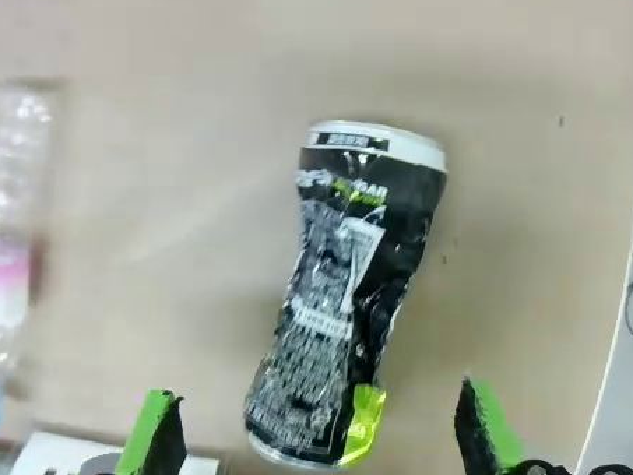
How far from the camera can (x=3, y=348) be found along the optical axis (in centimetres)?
20.3

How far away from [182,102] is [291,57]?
0.052m

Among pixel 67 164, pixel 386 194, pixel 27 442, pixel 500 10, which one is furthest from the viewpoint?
pixel 27 442

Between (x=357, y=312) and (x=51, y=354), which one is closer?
(x=357, y=312)

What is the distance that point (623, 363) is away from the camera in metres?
1.087

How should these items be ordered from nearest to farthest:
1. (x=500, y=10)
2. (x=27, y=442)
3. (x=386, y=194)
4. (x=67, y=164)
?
(x=386, y=194) < (x=500, y=10) < (x=67, y=164) < (x=27, y=442)

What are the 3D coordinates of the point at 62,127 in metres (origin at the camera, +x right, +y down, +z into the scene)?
(-0.121, -0.054, 0.219)

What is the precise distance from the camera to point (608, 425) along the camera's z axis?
111.3cm

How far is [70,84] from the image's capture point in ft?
0.708

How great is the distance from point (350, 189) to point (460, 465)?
0.523 ft

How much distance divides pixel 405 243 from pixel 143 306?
12.9 centimetres

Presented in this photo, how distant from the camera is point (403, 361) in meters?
0.226

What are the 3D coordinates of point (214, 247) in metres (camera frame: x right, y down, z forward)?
(-0.045, 0.004, 0.223)

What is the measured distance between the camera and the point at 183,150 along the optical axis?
0.218 meters

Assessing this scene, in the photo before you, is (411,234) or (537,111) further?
(537,111)

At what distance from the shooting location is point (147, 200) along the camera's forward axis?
0.222 m

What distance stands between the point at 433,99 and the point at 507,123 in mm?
34

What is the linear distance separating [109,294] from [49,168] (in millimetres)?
69

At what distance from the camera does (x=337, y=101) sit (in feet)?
0.693

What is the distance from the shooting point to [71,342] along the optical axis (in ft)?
0.773

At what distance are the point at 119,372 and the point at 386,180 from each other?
0.165 m

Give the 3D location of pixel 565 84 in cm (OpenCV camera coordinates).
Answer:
(11.2, -7.0, 20.4)

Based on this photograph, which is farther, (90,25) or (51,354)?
(51,354)
